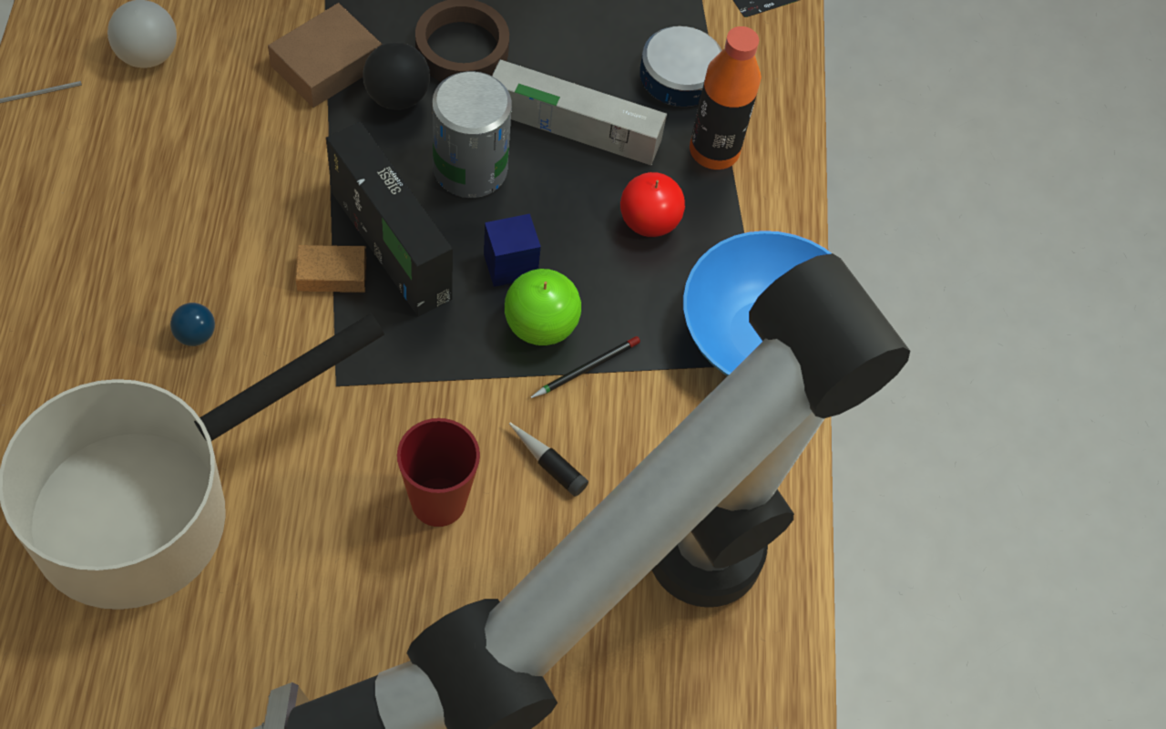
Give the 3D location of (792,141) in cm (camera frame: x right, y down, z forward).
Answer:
(21.6, -22.9, 159.1)

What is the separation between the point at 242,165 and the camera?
4.991 ft

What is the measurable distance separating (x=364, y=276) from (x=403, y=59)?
0.227m

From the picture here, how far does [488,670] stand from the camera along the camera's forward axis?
3.505ft

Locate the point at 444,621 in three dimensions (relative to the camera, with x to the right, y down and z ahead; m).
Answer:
(-0.097, 0.180, 1.083)

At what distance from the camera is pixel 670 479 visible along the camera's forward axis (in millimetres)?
1054

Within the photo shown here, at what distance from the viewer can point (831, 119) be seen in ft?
7.799

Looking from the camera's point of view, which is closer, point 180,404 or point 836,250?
point 180,404

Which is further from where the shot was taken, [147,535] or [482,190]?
[482,190]

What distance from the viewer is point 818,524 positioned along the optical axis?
138.3 centimetres

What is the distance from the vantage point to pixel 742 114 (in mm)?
1492

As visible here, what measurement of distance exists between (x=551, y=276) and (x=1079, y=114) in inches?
52.37

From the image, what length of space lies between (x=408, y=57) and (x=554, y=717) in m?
0.658

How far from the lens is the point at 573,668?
130.0cm

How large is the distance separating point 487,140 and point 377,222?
5.10 inches

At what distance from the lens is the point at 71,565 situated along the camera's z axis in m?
1.209

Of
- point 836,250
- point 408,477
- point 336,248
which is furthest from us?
point 836,250
